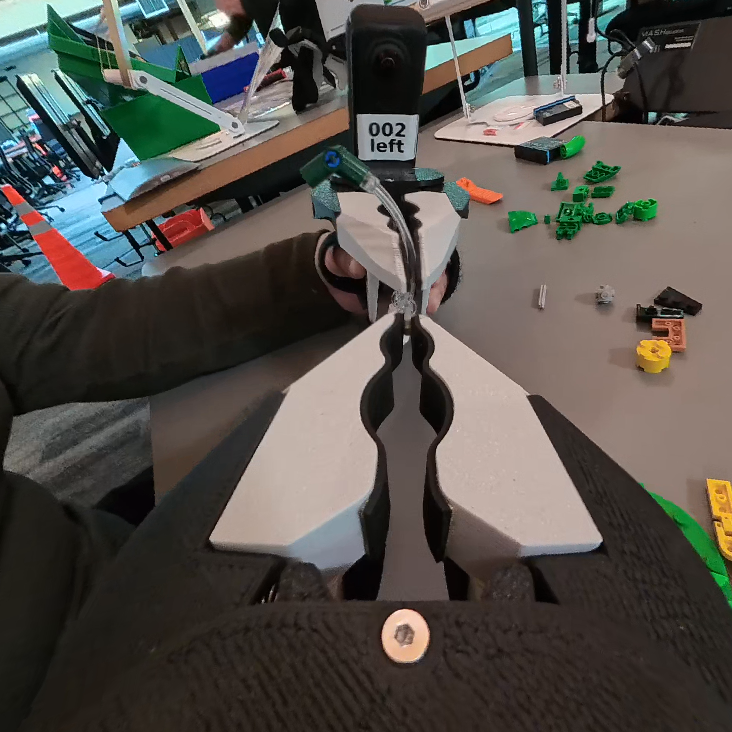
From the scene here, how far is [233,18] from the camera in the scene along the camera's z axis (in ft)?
4.715

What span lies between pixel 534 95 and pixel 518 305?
53.0 centimetres

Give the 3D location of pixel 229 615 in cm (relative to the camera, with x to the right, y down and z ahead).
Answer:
(-1.7, 3.2, 5.6)

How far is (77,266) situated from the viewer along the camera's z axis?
2937 millimetres

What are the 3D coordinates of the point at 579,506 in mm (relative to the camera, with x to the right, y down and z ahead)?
(37, 24, 67)

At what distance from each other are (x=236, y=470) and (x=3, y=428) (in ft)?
0.879

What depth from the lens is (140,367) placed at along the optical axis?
1.099 ft

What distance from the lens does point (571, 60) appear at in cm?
216.0

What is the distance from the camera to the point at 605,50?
2138mm

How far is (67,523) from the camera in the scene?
290mm

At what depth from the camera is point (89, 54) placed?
0.805 metres

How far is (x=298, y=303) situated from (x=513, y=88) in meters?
0.672

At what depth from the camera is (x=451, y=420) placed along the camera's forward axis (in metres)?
0.088

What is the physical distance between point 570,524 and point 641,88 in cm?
62.7

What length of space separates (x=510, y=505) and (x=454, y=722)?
3.2cm

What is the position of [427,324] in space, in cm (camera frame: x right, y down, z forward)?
(2.0, -1.3, 12.3)

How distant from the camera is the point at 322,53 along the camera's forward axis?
747 mm

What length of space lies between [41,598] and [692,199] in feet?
1.645
